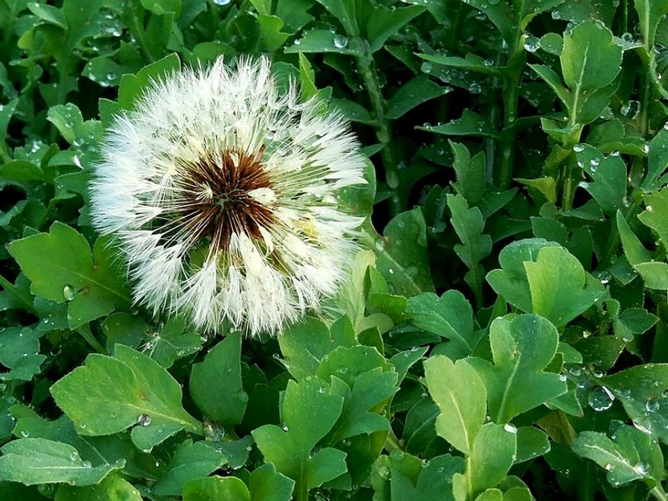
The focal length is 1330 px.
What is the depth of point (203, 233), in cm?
21.0
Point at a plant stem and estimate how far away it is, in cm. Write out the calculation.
Pixel: (381, 128)
Endpoints: (366, 54), (397, 213)
Span in the image = √((397 − 366)² + (213 − 54)²) = 162 px
True span ≈ 3.1 cm
Depth = focal length × true span ÷ span in the image = 1330 × 3.1 ÷ 162 = 25.5 cm
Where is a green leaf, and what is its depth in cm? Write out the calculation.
Pixel: (124, 397)
Endpoints: (57, 382), (200, 424)
Span in the image = √((200 − 57)² + (424 − 382)²) = 149 px
True span ≈ 2.2 cm
Depth = focal length × true span ÷ span in the image = 1330 × 2.2 ÷ 149 = 19.6 cm
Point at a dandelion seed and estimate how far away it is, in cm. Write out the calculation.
Pixel: (229, 199)
Endpoints: (147, 92), (319, 310)
Span in the image = √((319 − 147)² + (310 − 92)²) = 278 px
True span ≈ 4.4 cm
Depth = focal length × true span ÷ span in the image = 1330 × 4.4 ÷ 278 = 21.1 cm
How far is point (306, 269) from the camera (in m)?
0.207
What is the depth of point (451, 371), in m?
0.184
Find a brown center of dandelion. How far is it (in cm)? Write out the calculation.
Pixel: (227, 196)
Endpoints: (182, 226), (265, 170)
Span in the image = √((265 − 182)² + (226 − 170)²) = 100 px
True span ≈ 1.6 cm
Depth = focal length × true span ÷ span in the image = 1330 × 1.6 ÷ 100 = 21.3 cm
